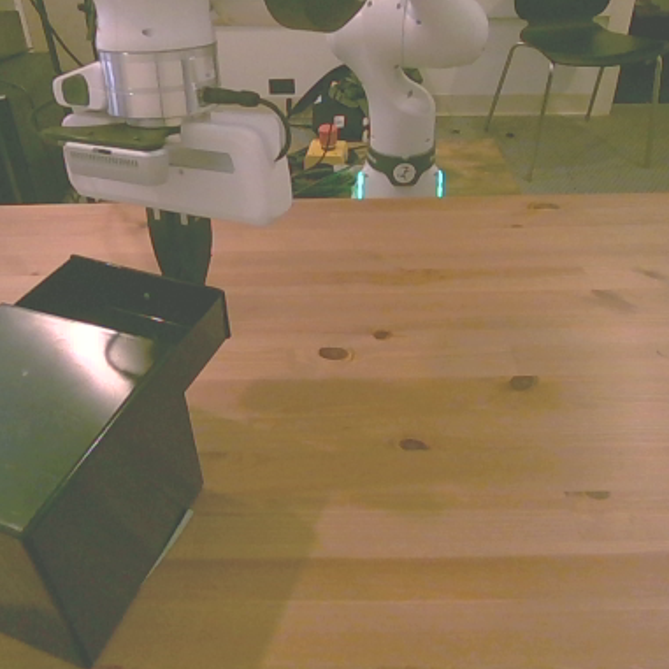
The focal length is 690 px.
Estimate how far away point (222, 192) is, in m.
0.502
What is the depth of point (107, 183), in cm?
55.6
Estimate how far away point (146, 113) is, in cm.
48.0
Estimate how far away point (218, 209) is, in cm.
51.0
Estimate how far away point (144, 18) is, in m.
0.457
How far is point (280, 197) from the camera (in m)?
0.495
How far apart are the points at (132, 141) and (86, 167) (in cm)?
5.7
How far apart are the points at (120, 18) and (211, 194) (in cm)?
13.4
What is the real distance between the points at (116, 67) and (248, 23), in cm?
11.8
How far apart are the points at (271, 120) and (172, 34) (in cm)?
8.7
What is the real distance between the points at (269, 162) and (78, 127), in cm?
17.1
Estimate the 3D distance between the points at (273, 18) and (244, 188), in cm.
13.3
